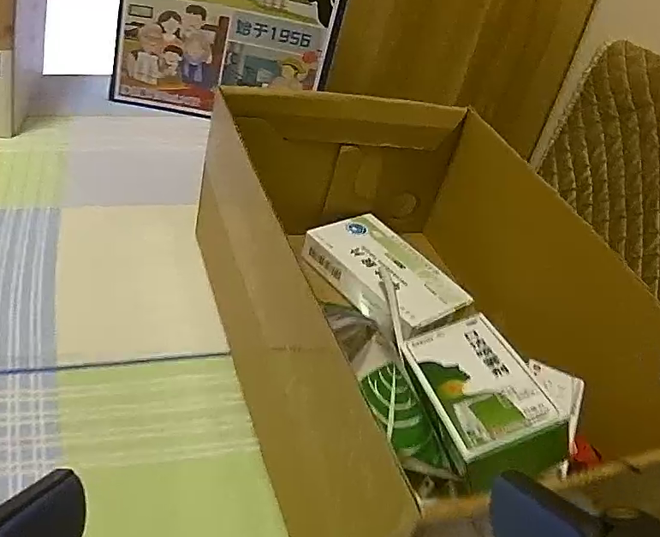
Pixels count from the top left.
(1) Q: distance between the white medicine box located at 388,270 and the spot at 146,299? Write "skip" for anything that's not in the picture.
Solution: approx. 17.7 cm
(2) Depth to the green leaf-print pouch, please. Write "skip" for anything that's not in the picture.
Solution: approx. 31.9 cm
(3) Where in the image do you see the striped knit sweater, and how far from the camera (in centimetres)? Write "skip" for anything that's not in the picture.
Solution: skip
